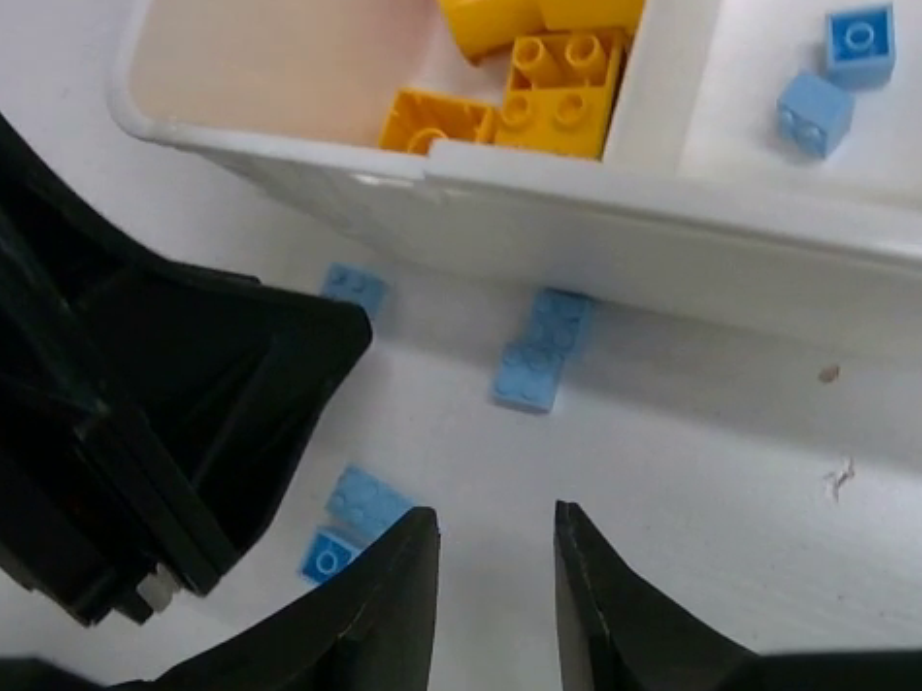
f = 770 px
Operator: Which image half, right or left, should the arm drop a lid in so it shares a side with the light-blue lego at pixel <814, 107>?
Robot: Right
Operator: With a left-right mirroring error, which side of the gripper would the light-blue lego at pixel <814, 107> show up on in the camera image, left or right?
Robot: Left
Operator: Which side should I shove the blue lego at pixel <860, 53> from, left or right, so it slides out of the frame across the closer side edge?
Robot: Left
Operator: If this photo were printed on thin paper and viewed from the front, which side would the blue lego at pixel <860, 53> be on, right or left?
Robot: Right
